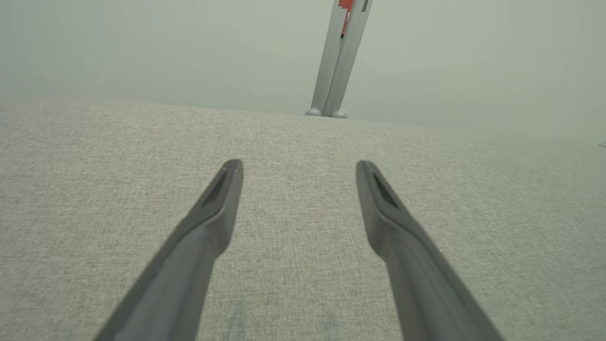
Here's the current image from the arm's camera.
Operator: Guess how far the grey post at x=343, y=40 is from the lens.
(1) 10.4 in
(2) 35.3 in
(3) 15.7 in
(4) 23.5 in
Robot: (4)
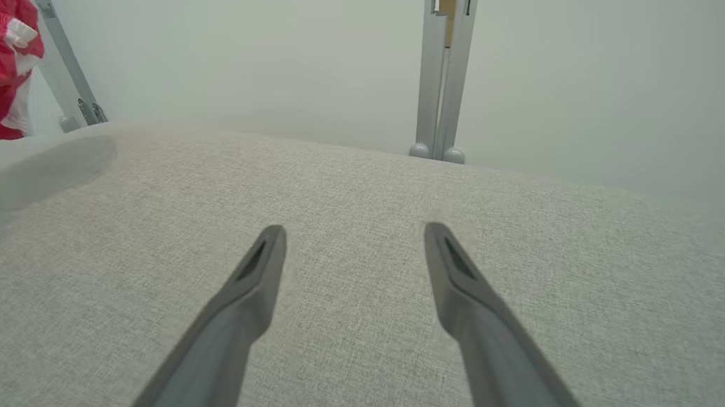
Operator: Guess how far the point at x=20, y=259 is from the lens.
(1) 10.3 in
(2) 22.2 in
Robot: (1)
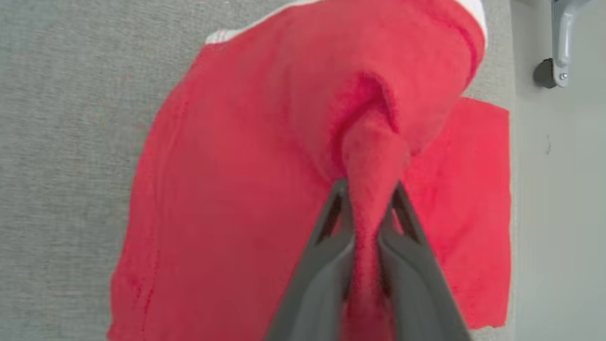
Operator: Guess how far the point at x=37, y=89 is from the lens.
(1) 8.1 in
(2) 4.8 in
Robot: (1)
